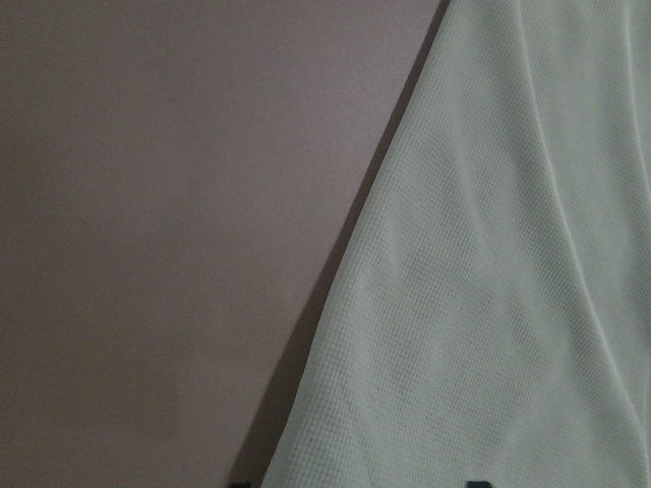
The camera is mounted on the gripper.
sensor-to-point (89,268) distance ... 6.8 inches
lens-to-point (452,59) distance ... 9.8 inches
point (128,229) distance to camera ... 7.0 inches
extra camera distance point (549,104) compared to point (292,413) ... 3.0 inches
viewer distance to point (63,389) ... 6.5 inches
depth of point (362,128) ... 8.9 inches
